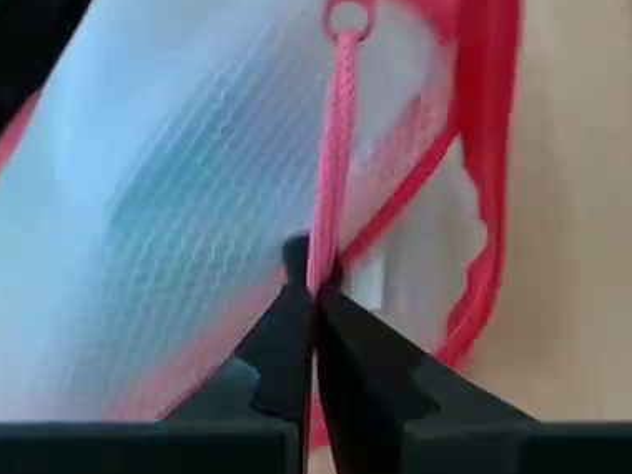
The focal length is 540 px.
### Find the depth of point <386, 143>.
~12.3 centimeters.

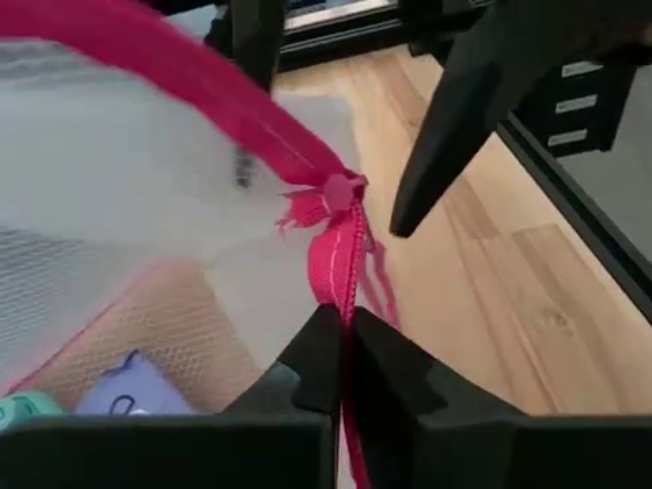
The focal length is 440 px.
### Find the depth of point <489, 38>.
~12.0 centimeters.

